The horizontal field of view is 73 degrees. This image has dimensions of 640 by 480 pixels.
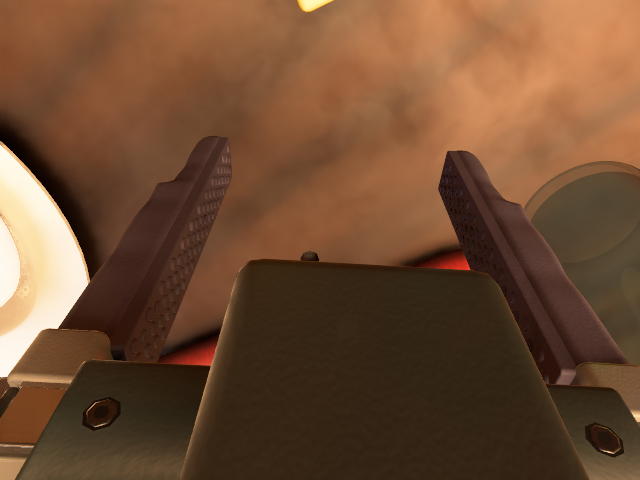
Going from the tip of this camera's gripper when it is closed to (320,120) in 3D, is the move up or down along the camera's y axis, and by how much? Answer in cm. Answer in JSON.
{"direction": "up", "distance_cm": 2.5}

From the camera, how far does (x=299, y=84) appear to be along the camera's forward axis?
0.188 meters

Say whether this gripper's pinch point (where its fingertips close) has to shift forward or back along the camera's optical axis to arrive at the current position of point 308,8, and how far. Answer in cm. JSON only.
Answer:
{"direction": "back", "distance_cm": 2.4}

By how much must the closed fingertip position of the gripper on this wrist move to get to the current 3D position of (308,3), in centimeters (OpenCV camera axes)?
(-1.0, -4.7, -2.6)

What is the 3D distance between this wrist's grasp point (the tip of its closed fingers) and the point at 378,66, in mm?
51

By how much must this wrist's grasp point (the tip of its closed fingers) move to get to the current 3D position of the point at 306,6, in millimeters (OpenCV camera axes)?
(-11, -47, -25)

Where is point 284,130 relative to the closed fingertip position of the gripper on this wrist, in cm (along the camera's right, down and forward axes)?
(-2.3, -2.2, 3.5)

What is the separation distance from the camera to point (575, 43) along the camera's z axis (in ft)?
0.579

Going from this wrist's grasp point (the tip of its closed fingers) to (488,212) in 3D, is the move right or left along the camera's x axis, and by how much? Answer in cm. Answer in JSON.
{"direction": "right", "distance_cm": 4.3}

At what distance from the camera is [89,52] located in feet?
0.599

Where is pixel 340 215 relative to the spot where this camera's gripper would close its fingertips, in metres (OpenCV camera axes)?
(0.004, 0.016, 0.061)

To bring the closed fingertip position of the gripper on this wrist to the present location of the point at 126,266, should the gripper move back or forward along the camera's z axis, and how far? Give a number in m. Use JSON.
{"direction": "back", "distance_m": 0.069}

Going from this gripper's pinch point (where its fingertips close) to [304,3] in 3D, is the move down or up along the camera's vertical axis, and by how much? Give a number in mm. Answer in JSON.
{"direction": "up", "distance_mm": 48}

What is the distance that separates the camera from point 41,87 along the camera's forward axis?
0.191 meters

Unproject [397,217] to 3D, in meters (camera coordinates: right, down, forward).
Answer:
(0.041, -0.012, 0.227)

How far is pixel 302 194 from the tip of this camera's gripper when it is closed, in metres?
0.057

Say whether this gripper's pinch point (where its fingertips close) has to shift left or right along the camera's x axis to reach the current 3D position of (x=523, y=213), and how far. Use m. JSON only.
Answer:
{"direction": "right", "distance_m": 0.053}
